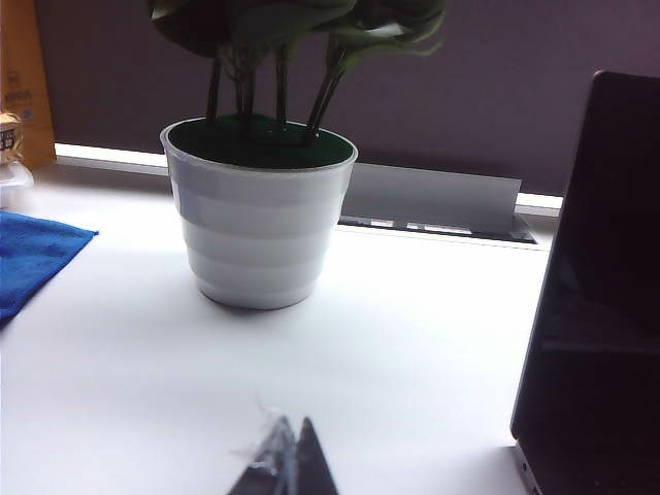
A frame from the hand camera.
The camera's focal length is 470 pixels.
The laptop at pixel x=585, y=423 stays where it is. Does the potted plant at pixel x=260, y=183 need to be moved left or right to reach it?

Right

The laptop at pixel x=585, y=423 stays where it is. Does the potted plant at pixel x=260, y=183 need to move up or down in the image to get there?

Down

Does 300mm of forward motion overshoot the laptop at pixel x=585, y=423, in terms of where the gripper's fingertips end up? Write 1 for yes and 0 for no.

1

